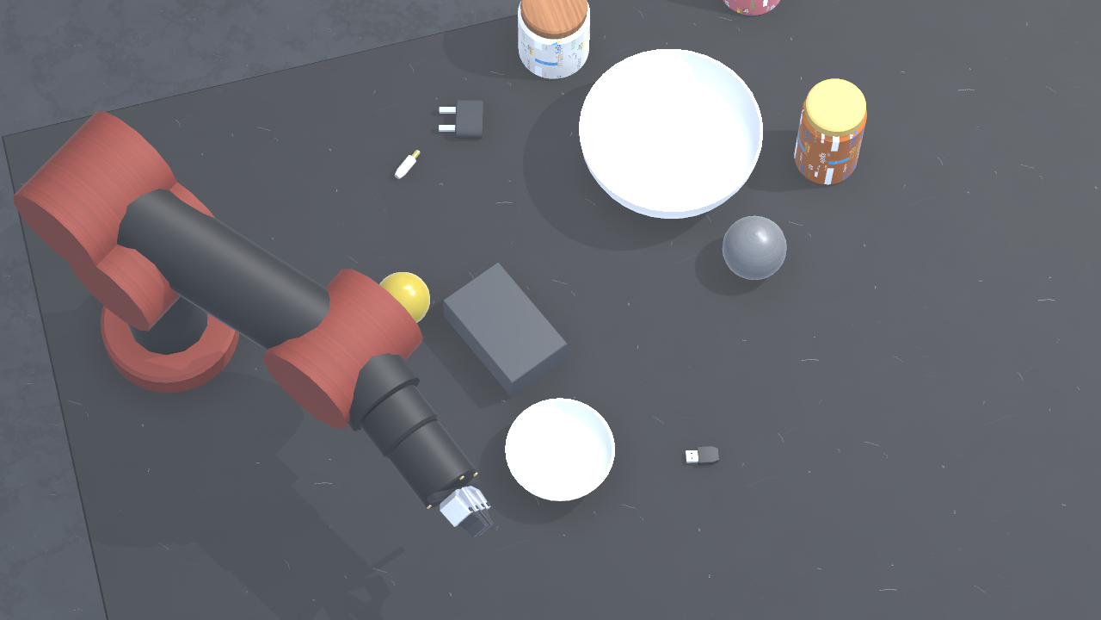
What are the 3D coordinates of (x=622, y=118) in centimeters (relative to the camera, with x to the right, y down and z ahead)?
(7.7, -20.4, 298.1)

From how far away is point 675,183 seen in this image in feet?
9.723

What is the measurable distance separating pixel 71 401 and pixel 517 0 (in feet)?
4.079

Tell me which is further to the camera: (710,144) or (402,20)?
(402,20)

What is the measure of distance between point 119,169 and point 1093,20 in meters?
1.098

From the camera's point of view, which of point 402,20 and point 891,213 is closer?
point 891,213

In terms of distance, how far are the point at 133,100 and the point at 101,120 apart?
1179 mm

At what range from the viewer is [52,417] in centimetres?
363.9

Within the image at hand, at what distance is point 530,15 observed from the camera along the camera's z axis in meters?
2.939

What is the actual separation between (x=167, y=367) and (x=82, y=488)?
14.9 centimetres

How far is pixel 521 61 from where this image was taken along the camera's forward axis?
9.938ft

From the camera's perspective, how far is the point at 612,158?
2.967 m

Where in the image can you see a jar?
(830, 131)

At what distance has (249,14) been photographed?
12.758 ft

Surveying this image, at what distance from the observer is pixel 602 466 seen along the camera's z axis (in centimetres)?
281.8

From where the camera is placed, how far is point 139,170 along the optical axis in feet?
8.698

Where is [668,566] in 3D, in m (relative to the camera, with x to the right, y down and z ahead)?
(0.118, 0.256, 2.792)
